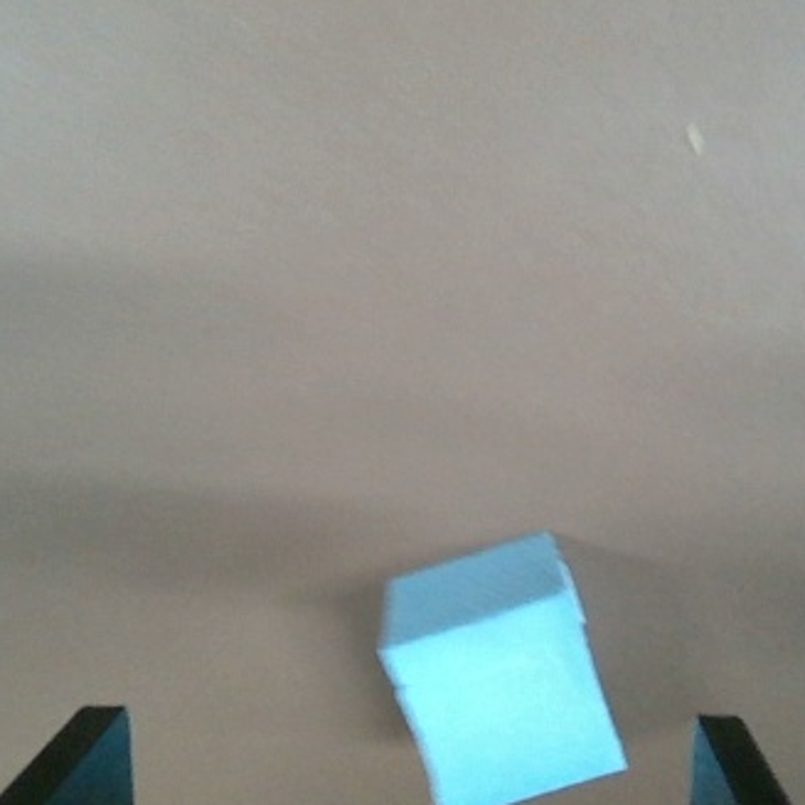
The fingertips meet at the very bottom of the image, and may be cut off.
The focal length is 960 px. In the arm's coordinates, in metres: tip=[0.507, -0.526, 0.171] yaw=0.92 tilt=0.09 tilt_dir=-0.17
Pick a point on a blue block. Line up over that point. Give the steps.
Blue block: pixel (483, 651)
Going straight down, the gripper lands at: (423, 516)
Gap right in the picture ≈ 0.017 m
Gap up in the picture ≈ -0.024 m
Picture right, in the arm's axes = (cos(yaw), sin(yaw)) = (cos(0.92), sin(0.92)) = (0.606, 0.796)
Picture up, in the arm's axes = (-sin(yaw), cos(yaw)) = (-0.796, 0.606)
Move = gap right × picture right + gap up × picture up = 0.017 × (0.606, 0.796) + (-0.024) × (-0.796, 0.606) = (0.029, -0.001) m
New position = tip + move = (0.507, -0.526) + (0.029, -0.001) = (0.536, -0.527) m
Length of the move = √(0.029² + (-0.001)²) = 0.029 m
Already lined up (within 0.02 m)? 0.029 ≥ 0.02, so no
